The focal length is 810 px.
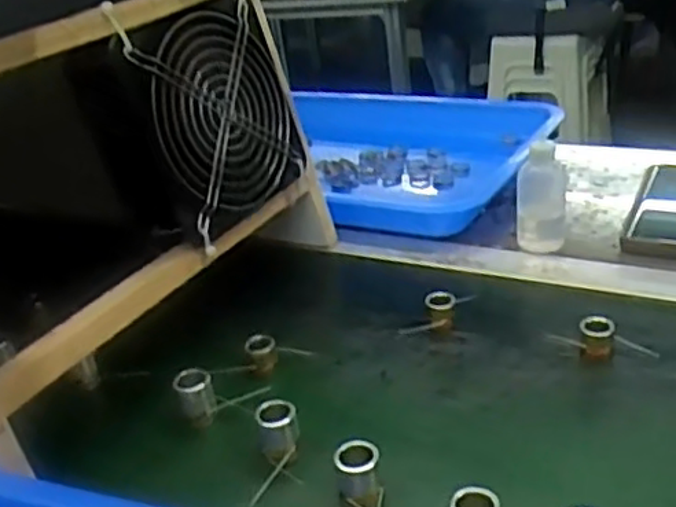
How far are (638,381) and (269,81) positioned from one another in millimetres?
328

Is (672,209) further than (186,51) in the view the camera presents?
Yes

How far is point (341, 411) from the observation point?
485 mm

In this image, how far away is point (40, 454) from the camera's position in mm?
506

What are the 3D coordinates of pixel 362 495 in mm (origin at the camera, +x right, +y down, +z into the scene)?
(12, 123, 412)

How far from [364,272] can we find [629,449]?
0.262 meters

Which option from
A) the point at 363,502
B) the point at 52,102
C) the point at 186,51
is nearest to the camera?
the point at 363,502

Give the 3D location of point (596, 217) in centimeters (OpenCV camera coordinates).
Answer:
(21.2, -2.9, 66.8)

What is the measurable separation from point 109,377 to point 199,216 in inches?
4.87

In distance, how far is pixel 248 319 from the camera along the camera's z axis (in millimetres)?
615

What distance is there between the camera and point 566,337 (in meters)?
0.533

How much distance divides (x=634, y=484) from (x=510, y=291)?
0.644 feet

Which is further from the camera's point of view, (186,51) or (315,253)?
(315,253)

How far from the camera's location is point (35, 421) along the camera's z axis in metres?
0.496

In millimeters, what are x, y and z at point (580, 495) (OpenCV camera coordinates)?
(125, 124, 418)

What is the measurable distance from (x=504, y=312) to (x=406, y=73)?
1.603 metres

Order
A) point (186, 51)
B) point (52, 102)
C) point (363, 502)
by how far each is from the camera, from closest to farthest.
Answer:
point (363, 502)
point (186, 51)
point (52, 102)

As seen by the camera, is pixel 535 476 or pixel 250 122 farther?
pixel 250 122

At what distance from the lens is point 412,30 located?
7.377 feet

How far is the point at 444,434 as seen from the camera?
46.3 centimetres

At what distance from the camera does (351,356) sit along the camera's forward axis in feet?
1.789

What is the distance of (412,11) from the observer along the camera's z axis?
89.52 inches

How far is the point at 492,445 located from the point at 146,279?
23.4 centimetres
